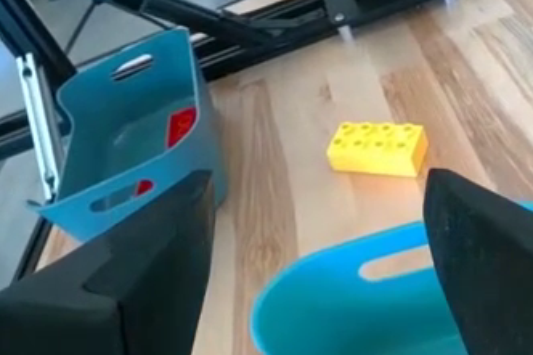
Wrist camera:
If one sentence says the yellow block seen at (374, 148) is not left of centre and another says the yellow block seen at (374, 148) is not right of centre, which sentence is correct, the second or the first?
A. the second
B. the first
B

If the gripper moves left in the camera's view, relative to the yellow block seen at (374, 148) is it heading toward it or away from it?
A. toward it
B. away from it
B

